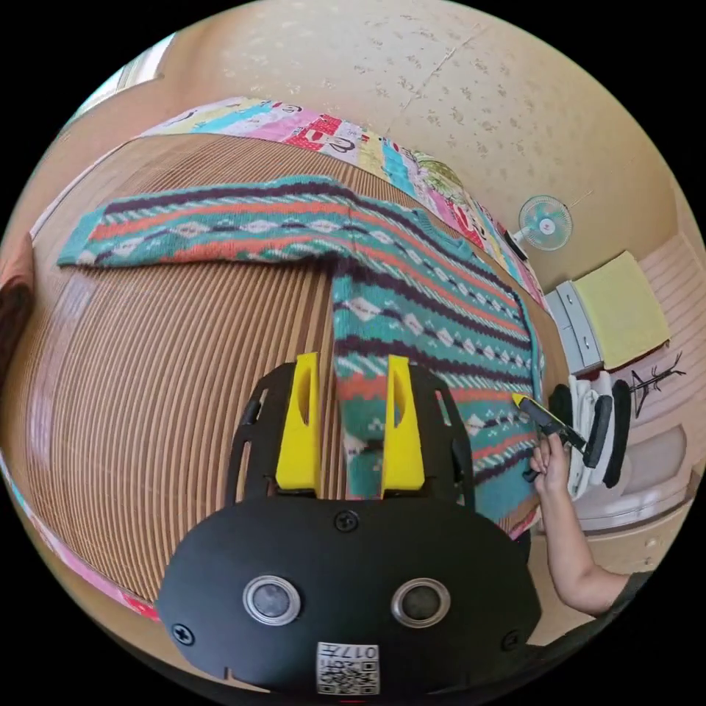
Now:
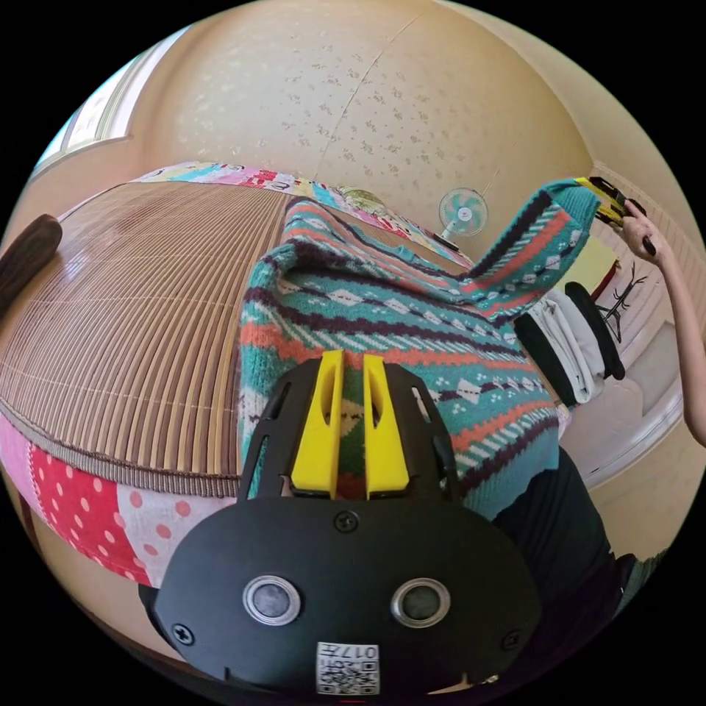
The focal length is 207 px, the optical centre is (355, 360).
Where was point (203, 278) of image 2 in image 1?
[216, 427]
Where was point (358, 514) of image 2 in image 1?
on the gripper
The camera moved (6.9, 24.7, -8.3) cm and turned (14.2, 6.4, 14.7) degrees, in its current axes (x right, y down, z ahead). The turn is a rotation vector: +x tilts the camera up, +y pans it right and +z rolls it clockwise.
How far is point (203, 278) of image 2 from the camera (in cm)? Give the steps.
In image 1: (216, 427)
Lens distortion: too large to triangulate
Depth by eye ≈ 21.6 cm
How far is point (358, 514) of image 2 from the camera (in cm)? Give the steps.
In image 1: it moves with the camera, so can't triangulate
Depth by eye ≈ 4.8 cm
